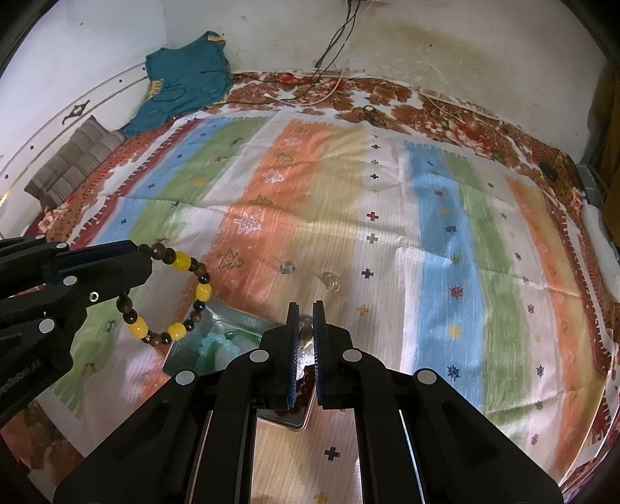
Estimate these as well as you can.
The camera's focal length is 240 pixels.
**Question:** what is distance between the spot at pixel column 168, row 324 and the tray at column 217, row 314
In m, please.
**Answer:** The distance of the spot at pixel column 168, row 324 from the tray at column 217, row 314 is about 0.080 meters.

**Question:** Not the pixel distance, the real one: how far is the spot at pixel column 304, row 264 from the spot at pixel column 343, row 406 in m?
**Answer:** From the spot at pixel column 304, row 264 to the spot at pixel column 343, row 406 it is 0.263 meters.

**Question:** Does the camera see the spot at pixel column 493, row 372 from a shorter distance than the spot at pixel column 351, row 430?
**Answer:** No.

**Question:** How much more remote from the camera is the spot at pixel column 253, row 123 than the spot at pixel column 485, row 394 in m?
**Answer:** From the camera, the spot at pixel column 253, row 123 is more distant than the spot at pixel column 485, row 394 by 0.369 meters.

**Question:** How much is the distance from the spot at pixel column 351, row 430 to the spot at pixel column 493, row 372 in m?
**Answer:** The spot at pixel column 351, row 430 and the spot at pixel column 493, row 372 sit about 0.215 meters from each other.

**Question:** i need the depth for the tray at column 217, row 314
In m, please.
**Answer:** Measured from the camera, the tray at column 217, row 314 is 0.241 meters away.

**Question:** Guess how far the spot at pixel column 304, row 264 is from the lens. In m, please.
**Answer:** The spot at pixel column 304, row 264 appears at a camera distance of 0.326 meters.

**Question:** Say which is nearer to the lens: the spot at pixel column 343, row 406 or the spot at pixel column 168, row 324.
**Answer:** Of the two, the spot at pixel column 343, row 406 and the spot at pixel column 168, row 324, the one nearest the camera is the spot at pixel column 343, row 406.

